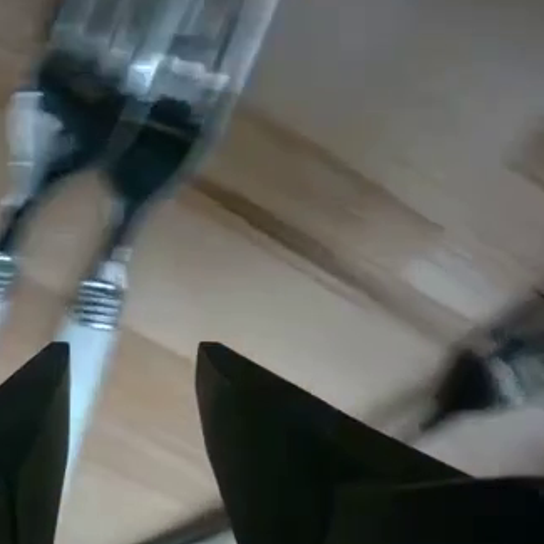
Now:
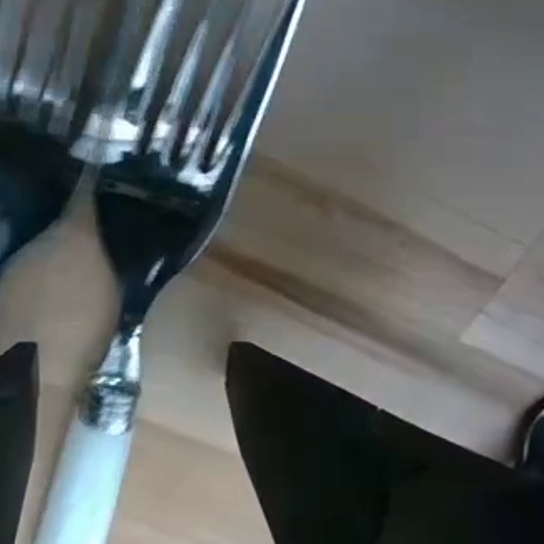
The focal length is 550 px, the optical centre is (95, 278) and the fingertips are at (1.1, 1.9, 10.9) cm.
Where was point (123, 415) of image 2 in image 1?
[110, 318]
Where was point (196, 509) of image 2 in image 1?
[160, 409]
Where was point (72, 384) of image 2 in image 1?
[66, 287]
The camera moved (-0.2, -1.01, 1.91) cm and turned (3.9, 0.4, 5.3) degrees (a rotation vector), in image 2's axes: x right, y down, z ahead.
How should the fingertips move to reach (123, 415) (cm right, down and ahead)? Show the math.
Match in image 1: (110, 318)
Lens distortion: small
Corrected for the turn = (110, 318) rotated by (-3.9, -0.4, -5.3) degrees = (112, 354)
Shift in y = 354 − 415 = -61 px
Pixels from centre = 354 − 278 = 76 px
Depth = (focal length × move down − pixels from centre × move ahead) ÷ shift = (550 × (-1.01) − 76 × 1.91) ÷ (-61) = (-555.5 − 145.16) ÷ (-61) = -700.66 ÷ (-61) = 11.5 cm
Right of the camera = (x − centre x) × depth ÷ focal length = (123 − 95) × 11.5 ÷ 550 = 0.6 cm
Down from the camera = (y − centre y) × depth ÷ focal length = (415 − 278) × 11.5 ÷ 550 = 2.9 cm
From the fingertips = (right, down, depth) − fingertips = (0.6, 2.9, 11.5) − (1.1, 1.9, 10.9) = (-0.5, 1.0, 0.6) cm
Between the fingers? maybe
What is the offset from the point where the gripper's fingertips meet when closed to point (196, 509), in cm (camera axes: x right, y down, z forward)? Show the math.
Match in image 1: (160, 409)
Lens distortion: small
Corrected for the turn = (160, 409) rotated by (-3.9, -0.4, -5.3) degrees = (171, 443)
Shift in y = 443 − 509 = -66 px
Pixels from centre = 443 − 278 = 165 px
Depth = (focal length × move down − pixels from centre × move ahead) ÷ shift = (550 × (-1.01) − 165 × 1.91) ÷ (-66) = (-555.5 − 315.15) ÷ (-66) = -870.65 ÷ (-66) = 13.2 cm
Right of the camera = (x − centre x) × depth ÷ focal length = (196 − 95) × 13.2 ÷ 550 = 2.4 cm
Down from the camera = (y − centre y) × depth ÷ focal length = (509 − 278) × 13.2 ÷ 550 = 5.5 cm
From the fingertips = (right, down, depth) − fingertips = (2.4, 5.5, 13.2) − (1.1, 1.9, 10.9) = (1.3, 3.6, 2.3) cm
Between the fingers? no
